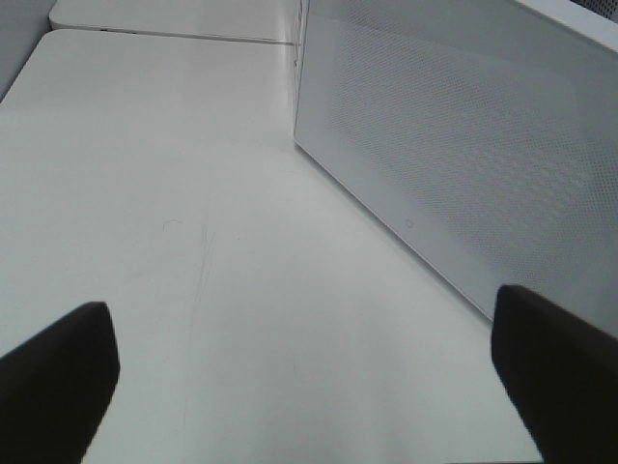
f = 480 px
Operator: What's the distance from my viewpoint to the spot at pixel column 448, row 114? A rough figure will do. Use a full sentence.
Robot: Along the camera's viewing axis, the spot at pixel column 448, row 114 is 36 cm out.
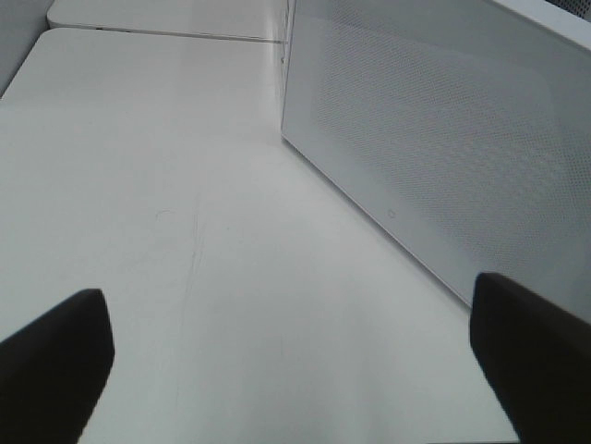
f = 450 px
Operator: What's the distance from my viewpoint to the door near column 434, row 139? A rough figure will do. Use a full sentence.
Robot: Along the camera's viewing axis, the door near column 434, row 139 is 37 cm out.
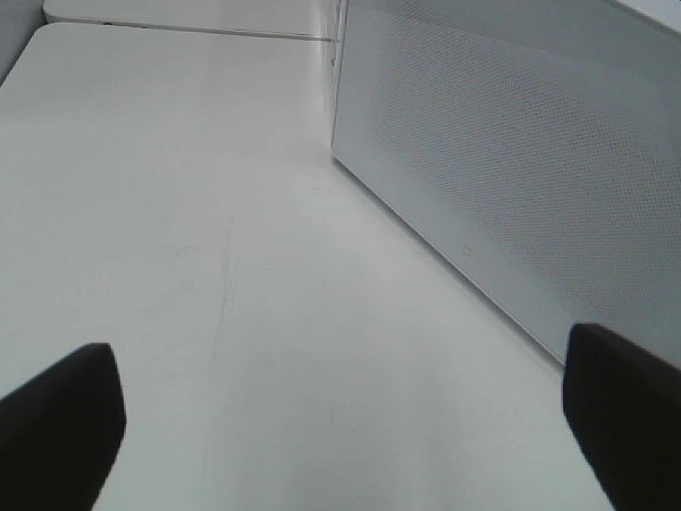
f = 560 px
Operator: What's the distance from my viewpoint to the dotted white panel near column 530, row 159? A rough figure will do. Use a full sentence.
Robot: Along the camera's viewing axis, the dotted white panel near column 530, row 159 is 36 cm out.
